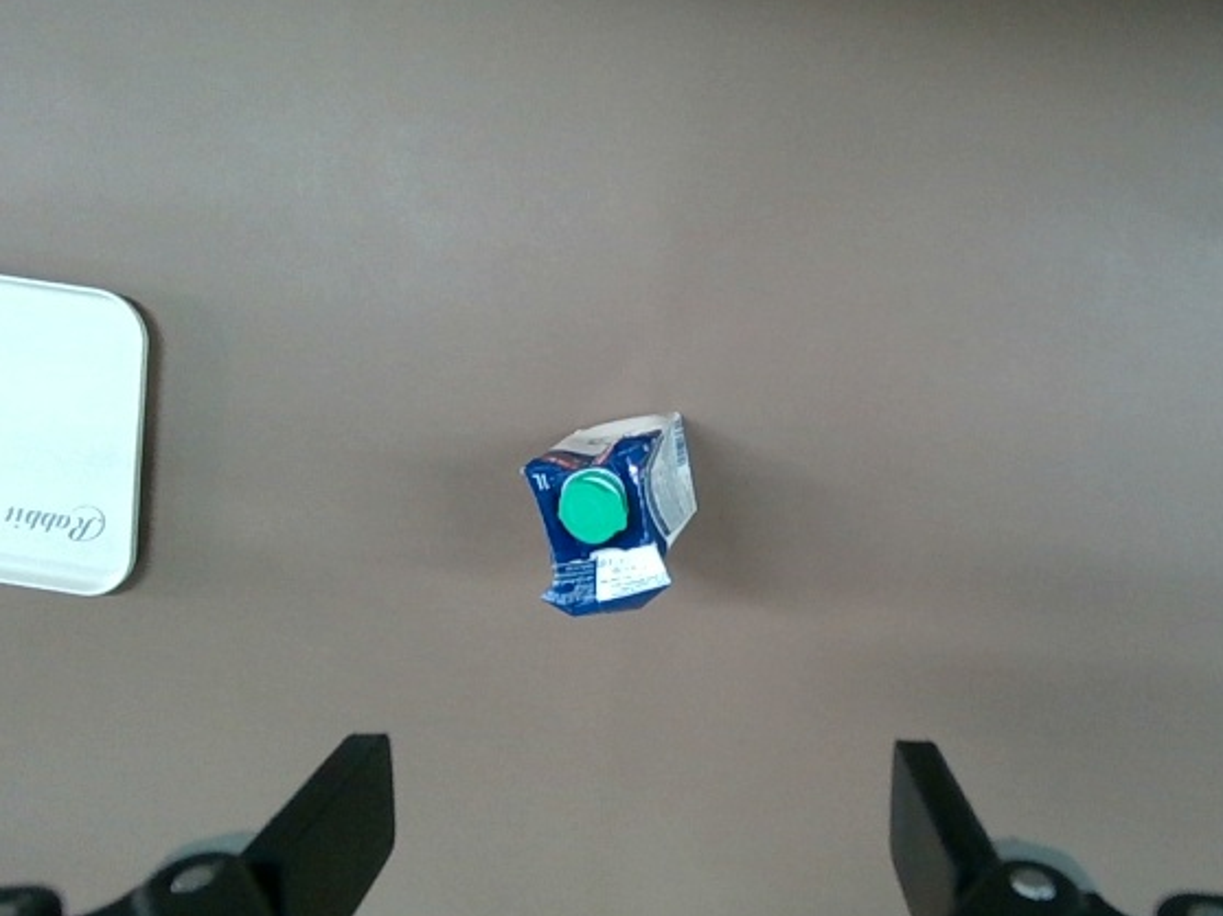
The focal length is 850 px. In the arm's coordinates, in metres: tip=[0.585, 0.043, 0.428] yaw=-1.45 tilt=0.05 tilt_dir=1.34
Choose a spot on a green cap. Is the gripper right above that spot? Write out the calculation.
Green cap: at (592, 509)
Where the gripper would land: (716, 478)
Error right in the picture ≈ -0.053 m
Error up in the picture ≈ 0.008 m (measured parallel to the ground, though from here the point appears below the landing spot)
Picture right, in the arm's axes = (cos(yaw), sin(yaw)) = (cos(-1.45), sin(-1.45)) = (0.121, -0.993)
Picture up, in the arm's axes = (-sin(yaw), cos(yaw)) = (0.993, 0.121)
Move = error right × picture right + error up × picture up = -0.053 × (0.121, -0.993) + 0.008 × (0.993, 0.121) = (0.002, 0.054) m
Target = tip + move = (0.585, 0.043) + (0.002, 0.054) = (0.587, 0.097) m
Distance to move = √(0.002² + 0.054²) = 0.054 m
Lined up (within 0.02 m)? 0.054 ≥ 0.02, so no
